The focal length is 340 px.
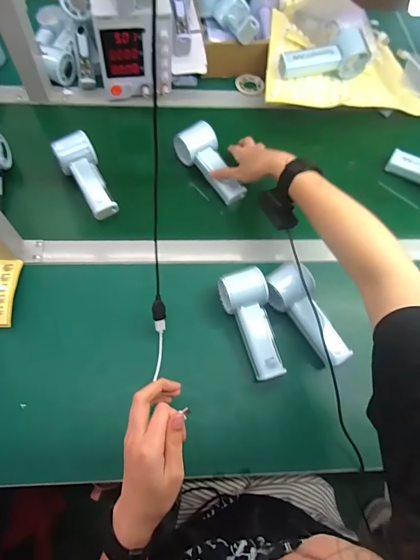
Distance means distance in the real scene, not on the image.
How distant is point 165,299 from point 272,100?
41.4 centimetres

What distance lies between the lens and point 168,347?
49.5 centimetres

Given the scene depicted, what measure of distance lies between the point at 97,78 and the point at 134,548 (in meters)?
0.746

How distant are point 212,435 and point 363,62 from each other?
0.684m

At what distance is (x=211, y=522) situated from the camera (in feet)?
1.631

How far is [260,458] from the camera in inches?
17.59

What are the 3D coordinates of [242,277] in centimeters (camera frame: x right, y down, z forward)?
(4.4, -0.3, 47.5)

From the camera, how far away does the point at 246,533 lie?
1.633 feet

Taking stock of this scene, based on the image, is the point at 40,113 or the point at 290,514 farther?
the point at 40,113

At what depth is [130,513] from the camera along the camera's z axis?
0.320 metres

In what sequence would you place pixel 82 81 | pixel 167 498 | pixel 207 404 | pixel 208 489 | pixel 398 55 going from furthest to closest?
pixel 398 55, pixel 82 81, pixel 208 489, pixel 207 404, pixel 167 498

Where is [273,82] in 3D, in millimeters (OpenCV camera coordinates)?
(112, -358, 628)

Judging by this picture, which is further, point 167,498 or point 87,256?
point 87,256

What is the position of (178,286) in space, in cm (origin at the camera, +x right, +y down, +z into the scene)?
(-5.0, 1.1, 50.7)

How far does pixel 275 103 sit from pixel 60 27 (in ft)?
1.496

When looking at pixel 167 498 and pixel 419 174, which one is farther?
pixel 419 174

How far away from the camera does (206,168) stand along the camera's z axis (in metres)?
0.575

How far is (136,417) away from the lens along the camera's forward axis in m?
0.323

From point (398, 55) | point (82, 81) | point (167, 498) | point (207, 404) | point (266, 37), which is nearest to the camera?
point (167, 498)

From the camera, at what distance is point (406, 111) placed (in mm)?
690

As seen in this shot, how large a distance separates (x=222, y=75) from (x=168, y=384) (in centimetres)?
66.1

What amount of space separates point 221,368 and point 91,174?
1.219 ft

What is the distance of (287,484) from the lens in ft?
1.912
